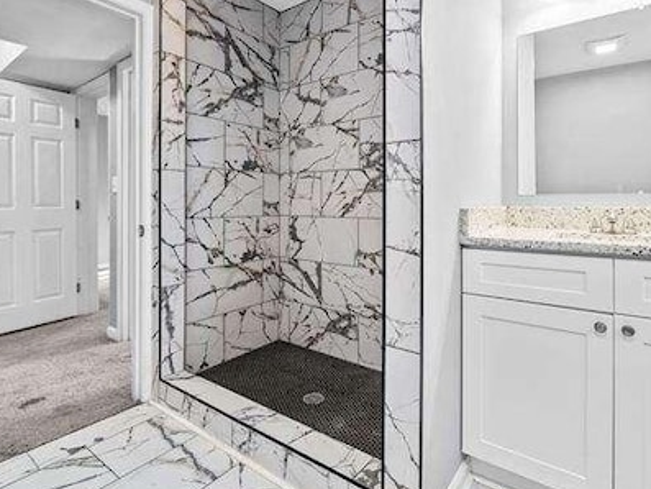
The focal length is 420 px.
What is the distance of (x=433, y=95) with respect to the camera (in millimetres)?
1278

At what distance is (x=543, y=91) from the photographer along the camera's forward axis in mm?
1862

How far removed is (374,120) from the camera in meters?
2.49

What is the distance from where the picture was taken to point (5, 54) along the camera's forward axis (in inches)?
137

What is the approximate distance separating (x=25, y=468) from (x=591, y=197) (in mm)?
2617

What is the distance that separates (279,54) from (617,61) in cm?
217

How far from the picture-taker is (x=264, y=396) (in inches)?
88.1

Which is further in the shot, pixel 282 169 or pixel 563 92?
pixel 282 169

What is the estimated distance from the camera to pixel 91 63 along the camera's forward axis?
3345 mm

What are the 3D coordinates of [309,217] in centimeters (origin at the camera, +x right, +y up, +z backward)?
(-9, 20, -289)

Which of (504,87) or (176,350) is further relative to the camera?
(176,350)

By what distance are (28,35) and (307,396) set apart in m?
3.04

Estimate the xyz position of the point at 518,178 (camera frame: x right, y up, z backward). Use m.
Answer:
(0.96, 0.33, -1.94)

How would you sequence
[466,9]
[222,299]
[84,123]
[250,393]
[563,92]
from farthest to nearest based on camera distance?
[84,123], [222,299], [250,393], [563,92], [466,9]

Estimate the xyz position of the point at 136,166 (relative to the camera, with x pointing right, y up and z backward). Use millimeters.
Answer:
(-973, 426, -2289)

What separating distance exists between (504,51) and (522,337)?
4.62 feet

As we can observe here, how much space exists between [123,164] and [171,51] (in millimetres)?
849

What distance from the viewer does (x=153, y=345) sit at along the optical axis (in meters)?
2.33

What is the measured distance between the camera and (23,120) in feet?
12.0

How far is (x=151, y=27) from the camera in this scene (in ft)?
7.14

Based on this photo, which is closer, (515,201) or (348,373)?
(515,201)

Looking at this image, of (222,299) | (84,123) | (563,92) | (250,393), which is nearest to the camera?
(563,92)

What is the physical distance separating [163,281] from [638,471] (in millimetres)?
2128
